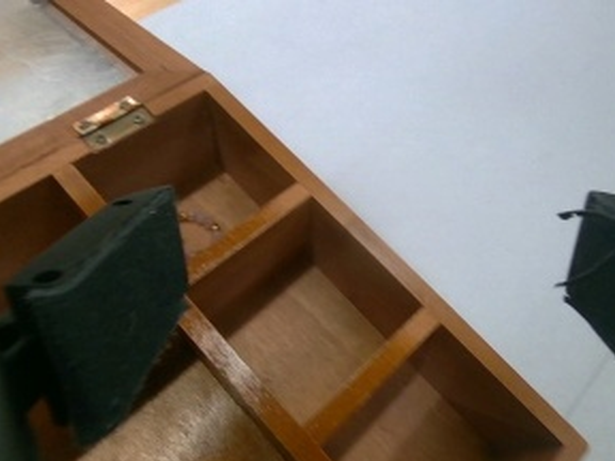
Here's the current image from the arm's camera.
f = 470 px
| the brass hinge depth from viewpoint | 17 cm. |
